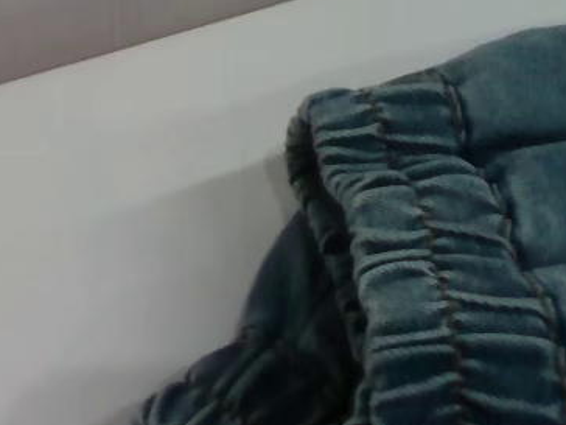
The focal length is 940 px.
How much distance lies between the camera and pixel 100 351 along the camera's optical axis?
0.241 meters

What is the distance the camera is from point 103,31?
1.075ft

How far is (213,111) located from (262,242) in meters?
0.052

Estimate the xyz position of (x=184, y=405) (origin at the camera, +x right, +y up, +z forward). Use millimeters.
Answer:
(-21, -42, 206)

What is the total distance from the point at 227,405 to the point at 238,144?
0.335ft

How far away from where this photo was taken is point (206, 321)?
247 millimetres

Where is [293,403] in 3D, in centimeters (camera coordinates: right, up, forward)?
(0.2, -4.2, 21.0)

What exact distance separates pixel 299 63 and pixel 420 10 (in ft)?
0.166

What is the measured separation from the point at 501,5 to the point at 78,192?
0.162 meters

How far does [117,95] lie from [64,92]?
1.7cm

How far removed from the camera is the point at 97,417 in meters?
0.230

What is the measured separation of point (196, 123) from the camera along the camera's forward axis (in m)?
0.292

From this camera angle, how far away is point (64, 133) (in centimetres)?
28.6

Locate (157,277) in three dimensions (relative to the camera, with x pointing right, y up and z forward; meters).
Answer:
(-0.034, -0.018, 0.256)

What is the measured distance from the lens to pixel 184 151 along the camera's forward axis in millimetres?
284

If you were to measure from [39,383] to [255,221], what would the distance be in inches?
2.95

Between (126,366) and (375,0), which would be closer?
(126,366)

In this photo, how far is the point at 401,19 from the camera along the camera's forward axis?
326mm

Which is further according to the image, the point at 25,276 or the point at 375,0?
the point at 375,0

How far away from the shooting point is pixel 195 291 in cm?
25.4

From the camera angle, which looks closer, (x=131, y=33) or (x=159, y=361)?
(x=159, y=361)
